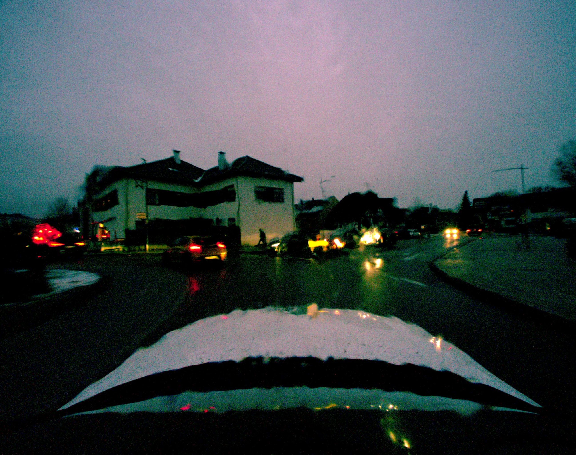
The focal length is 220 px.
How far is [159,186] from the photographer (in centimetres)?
2342

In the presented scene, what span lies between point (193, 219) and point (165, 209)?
3.23 m

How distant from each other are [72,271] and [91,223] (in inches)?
1351

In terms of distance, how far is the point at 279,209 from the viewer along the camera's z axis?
81.0 feet

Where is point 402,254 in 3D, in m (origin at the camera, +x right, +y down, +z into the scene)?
(6.90, 1.72, 13.51)

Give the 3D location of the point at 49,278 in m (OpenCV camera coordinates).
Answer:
(-5.52, 1.16, 4.89)

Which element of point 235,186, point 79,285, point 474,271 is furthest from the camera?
point 235,186

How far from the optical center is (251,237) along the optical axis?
73.4ft

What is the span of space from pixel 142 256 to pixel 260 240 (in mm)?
9966

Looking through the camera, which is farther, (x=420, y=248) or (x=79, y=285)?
(x=420, y=248)

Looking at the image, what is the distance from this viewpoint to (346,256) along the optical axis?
484 inches

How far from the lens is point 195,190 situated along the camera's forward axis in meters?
26.3

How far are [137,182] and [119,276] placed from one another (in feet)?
60.2

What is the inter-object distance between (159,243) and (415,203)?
1590 inches

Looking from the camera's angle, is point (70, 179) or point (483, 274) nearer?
point (483, 274)

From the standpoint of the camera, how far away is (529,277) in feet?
19.0

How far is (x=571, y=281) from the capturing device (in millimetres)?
5178

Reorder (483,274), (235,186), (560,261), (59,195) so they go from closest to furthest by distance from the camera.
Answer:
(483,274)
(560,261)
(235,186)
(59,195)

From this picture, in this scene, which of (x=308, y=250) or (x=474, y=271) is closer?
(x=474, y=271)

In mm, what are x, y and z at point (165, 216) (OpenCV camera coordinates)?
(-13988, -1086, 23760)

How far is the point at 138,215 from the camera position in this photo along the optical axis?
19.6 m

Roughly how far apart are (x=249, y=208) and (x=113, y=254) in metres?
11.9

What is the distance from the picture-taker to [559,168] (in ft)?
45.9
